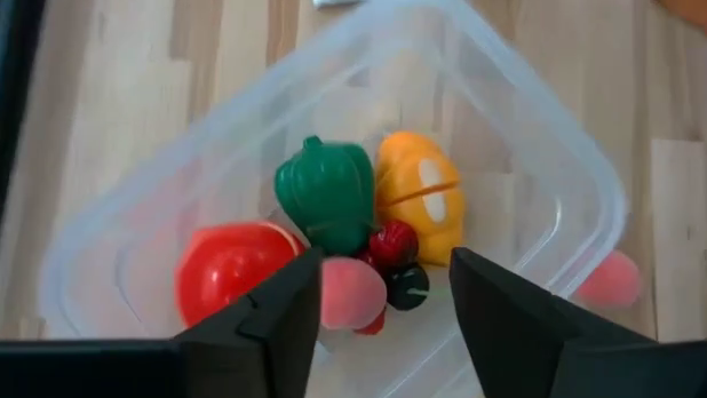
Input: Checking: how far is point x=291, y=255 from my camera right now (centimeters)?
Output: 16 cm
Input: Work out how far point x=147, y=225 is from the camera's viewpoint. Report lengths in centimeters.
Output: 20 cm
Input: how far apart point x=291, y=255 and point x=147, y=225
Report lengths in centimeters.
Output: 9 cm
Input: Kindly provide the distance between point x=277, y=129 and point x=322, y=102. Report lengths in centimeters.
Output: 3 cm
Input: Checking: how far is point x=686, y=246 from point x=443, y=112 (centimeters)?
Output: 17 cm
